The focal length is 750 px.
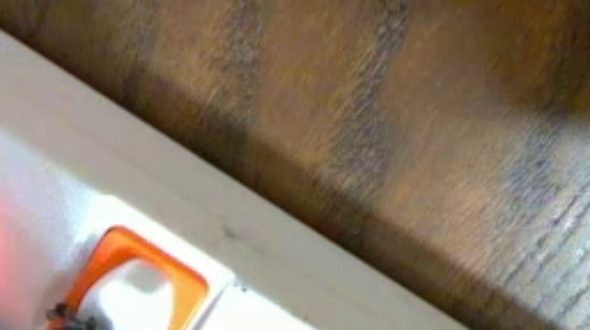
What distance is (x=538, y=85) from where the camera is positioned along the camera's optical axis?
0.093 m

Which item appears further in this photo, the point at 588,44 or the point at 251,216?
the point at 251,216

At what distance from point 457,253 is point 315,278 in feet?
0.070

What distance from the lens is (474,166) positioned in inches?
4.03

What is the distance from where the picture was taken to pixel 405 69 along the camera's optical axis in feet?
0.326

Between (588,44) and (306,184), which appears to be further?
(306,184)

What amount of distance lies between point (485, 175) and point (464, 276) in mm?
18

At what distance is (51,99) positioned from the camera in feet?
0.363

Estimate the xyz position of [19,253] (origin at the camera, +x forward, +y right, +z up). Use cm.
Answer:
(10.7, -3.5, -1.1)

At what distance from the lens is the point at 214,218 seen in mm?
108

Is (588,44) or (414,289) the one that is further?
(414,289)

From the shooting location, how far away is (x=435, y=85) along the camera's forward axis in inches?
3.89

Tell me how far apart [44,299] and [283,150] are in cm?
3.7

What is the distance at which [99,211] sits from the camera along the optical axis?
10.4cm

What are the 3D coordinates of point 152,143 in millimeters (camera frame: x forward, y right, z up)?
(113, -20, 3)

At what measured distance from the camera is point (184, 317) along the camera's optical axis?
0.343ft

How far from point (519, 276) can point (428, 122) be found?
2.8cm

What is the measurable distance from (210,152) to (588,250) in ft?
0.190

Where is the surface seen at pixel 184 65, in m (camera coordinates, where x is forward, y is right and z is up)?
(0.111, -0.015, 0.015)

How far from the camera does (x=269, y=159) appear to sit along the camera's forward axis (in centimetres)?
11.4

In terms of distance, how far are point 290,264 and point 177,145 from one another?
0.025 meters
